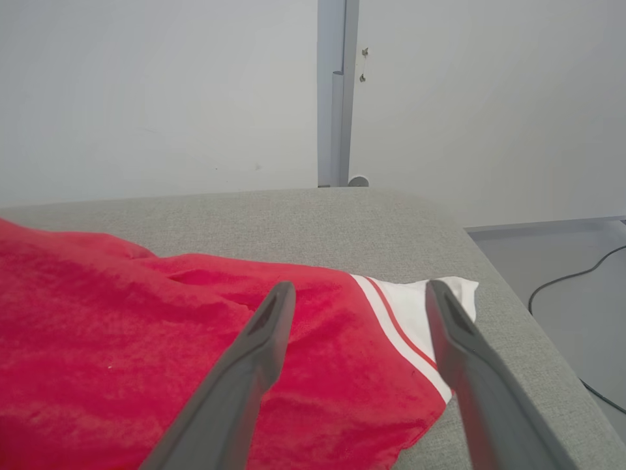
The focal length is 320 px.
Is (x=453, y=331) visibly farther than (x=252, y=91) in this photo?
No

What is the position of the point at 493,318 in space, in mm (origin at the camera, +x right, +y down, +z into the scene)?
(156, 73, 262)

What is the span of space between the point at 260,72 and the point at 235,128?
96 millimetres

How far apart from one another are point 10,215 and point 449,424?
1.496 ft

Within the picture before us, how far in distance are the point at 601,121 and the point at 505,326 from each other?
0.807 meters

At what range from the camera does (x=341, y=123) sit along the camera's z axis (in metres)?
0.609

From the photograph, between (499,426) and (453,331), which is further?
(453,331)

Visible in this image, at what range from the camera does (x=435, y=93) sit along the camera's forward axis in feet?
1.990

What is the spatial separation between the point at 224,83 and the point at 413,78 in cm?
33.5

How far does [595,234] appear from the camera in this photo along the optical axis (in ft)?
3.191

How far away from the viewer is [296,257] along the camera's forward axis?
0.991 ft

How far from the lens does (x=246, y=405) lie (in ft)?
0.229

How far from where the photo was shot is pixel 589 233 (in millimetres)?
974

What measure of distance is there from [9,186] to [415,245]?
58.8cm

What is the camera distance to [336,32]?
0.517 meters

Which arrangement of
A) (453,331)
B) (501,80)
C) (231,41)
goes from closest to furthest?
1. (453,331)
2. (231,41)
3. (501,80)

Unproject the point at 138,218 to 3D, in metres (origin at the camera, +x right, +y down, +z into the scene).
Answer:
(-0.177, -0.017, 0.350)

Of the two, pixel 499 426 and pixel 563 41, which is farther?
pixel 563 41

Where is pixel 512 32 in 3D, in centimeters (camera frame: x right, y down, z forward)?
(37.3, -38.3, 55.6)

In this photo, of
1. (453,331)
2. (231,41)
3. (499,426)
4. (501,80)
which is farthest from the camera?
(501,80)

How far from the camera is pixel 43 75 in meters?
0.436

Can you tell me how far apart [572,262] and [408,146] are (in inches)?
26.50

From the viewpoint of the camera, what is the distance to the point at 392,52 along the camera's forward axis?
21.40 inches
